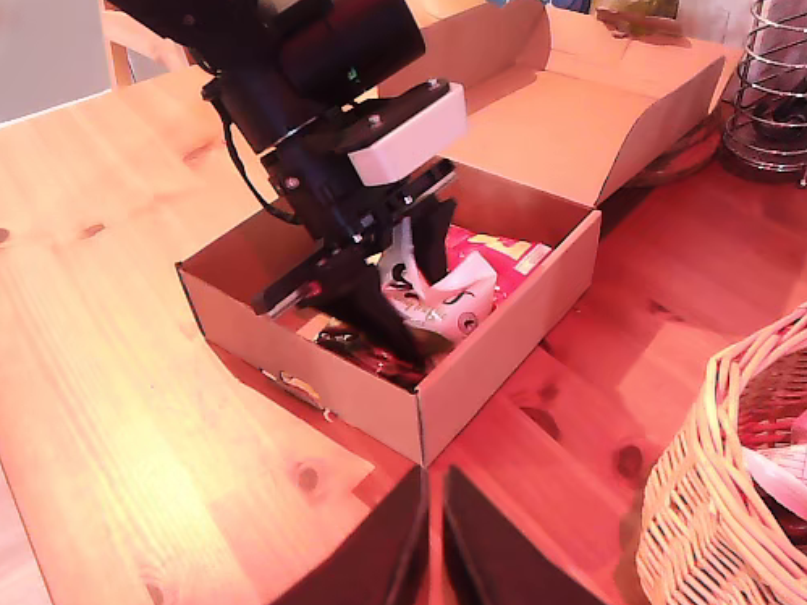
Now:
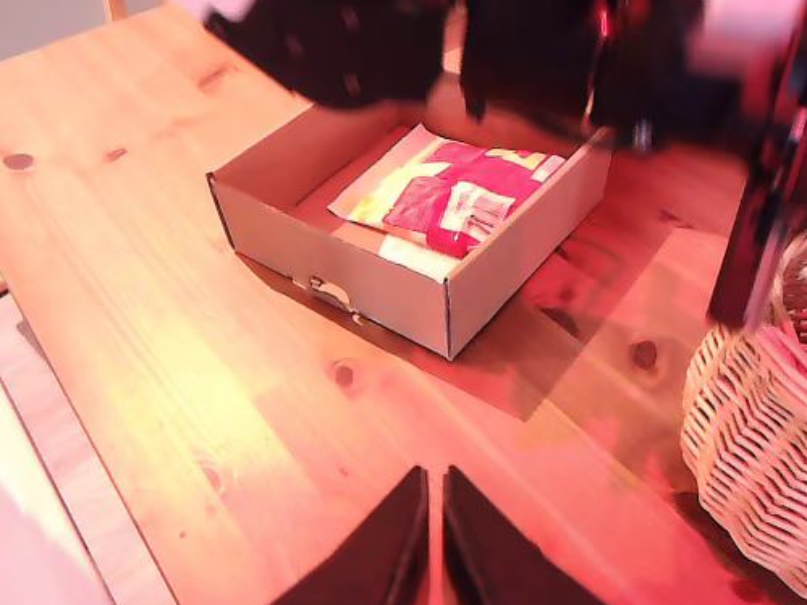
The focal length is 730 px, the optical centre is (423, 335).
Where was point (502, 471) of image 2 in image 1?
hidden
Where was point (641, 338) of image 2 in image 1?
[625, 443]
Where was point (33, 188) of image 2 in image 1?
[5, 265]
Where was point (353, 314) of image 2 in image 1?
[324, 411]
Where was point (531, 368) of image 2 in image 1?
[507, 475]
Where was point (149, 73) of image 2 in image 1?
[136, 146]
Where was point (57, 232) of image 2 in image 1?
[24, 312]
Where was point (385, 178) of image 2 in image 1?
hidden
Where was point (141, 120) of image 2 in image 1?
[123, 195]
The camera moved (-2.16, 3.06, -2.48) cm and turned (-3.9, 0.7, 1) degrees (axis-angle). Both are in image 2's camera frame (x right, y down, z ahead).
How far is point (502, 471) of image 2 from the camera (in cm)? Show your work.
Same point in image 1: hidden, so can't triangulate
Depth ≈ 39.9 cm
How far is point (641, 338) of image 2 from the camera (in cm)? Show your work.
Same point in image 1: (625, 443)
Lens distortion: small
Without the rotation = (625, 443) rotated by (3.9, -0.7, -1) degrees = (615, 389)
Parallax in y = 389 - 338 = 51 px
Pixels from centre = 389 - 335 = 54 px
Depth = (focal length × move down - pixels from centre × move ahead) / parallax = (730 × 3.06 - 54 × (-2.48)) / 51 = (2233.8 - (-133.92)) / 51 = 2367.72 / 51 = 46.4 cm
